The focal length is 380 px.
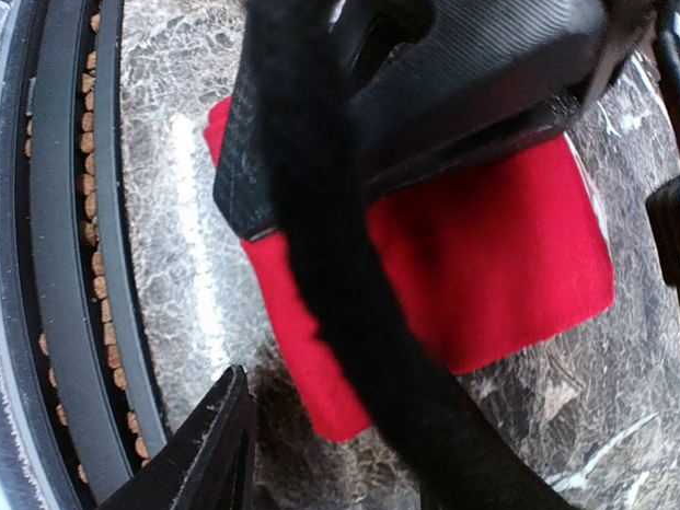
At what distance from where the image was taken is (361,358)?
8.3 centimetres

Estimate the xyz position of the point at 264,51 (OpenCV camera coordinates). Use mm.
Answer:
(-15, -40, 66)

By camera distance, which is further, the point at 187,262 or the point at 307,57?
the point at 187,262

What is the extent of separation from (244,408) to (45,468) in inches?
3.81

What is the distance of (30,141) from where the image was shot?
0.103 metres

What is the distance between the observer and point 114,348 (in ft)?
0.342

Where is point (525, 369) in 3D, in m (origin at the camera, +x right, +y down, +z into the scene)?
(0.060, 0.037, 0.108)

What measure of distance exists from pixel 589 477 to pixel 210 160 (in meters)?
0.179

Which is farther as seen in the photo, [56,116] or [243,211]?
[56,116]

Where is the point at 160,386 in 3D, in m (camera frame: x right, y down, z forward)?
(-0.054, 0.040, 0.099)

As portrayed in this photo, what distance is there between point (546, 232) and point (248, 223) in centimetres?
7.4

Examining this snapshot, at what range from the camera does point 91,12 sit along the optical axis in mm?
110

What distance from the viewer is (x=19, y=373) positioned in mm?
93

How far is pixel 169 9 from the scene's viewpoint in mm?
108

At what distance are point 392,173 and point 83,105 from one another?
0.388 feet

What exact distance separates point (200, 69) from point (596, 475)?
0.209 m

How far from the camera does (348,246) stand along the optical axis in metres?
0.085

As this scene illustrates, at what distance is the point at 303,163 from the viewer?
0.224 ft

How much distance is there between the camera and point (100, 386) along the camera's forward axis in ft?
0.318

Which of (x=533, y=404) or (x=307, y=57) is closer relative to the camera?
(x=307, y=57)

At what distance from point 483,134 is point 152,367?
0.352 ft
